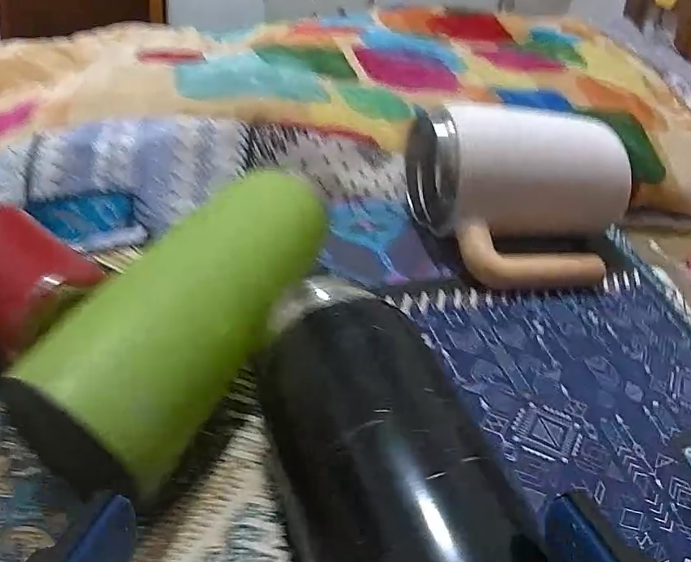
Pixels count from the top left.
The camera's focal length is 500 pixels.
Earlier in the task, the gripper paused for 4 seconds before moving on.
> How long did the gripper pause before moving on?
The gripper paused for 4 seconds.
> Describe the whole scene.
Several drink containers lie on patterned fabric, including a green one, a shiny black one and a white mug with a pale handle. Part of a red object shows at the left edge. Behind them is a cream cover with bright, multicoloured patches.
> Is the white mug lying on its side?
Yes, it is.
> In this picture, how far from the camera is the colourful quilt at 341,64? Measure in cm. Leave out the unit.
68.5
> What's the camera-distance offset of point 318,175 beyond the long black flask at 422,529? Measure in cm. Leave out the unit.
41.7
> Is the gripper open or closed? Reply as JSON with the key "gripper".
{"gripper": "open"}
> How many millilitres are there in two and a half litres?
2,500 millilitres
